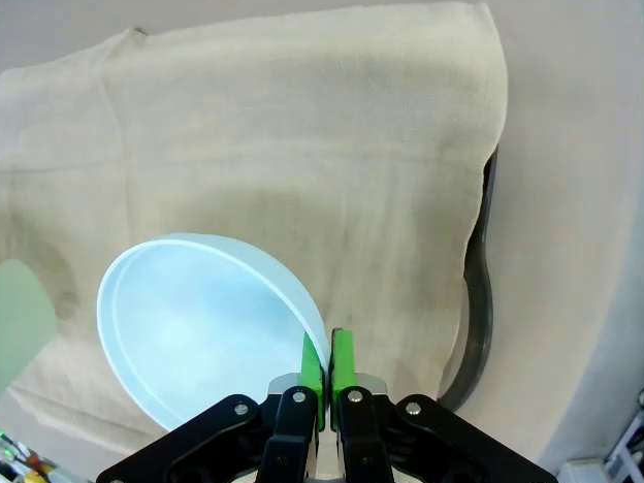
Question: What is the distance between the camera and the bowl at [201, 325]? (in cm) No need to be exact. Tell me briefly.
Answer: The estimated depth of the bowl at [201, 325] from the camera is 17 cm.

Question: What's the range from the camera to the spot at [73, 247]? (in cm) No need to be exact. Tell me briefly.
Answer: The camera sees the spot at [73, 247] at a depth of 22 cm.

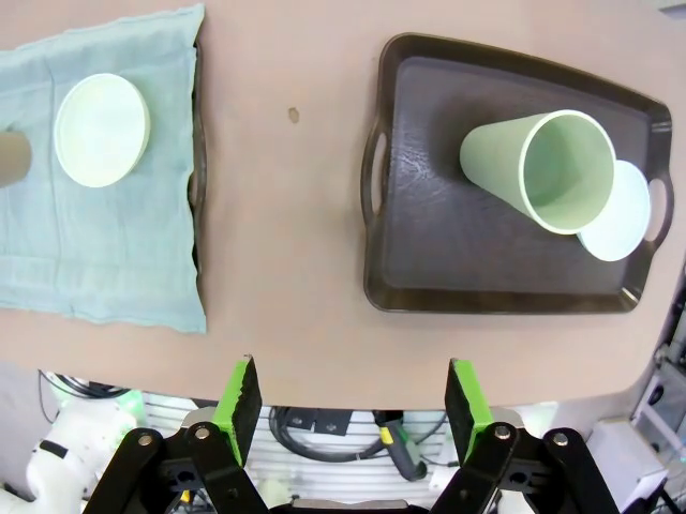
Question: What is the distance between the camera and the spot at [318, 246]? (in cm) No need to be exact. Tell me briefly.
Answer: The estimated depth of the spot at [318, 246] from the camera is 42 cm.

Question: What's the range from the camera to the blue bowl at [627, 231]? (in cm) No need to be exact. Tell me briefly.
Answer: The camera sees the blue bowl at [627, 231] at a depth of 37 cm.

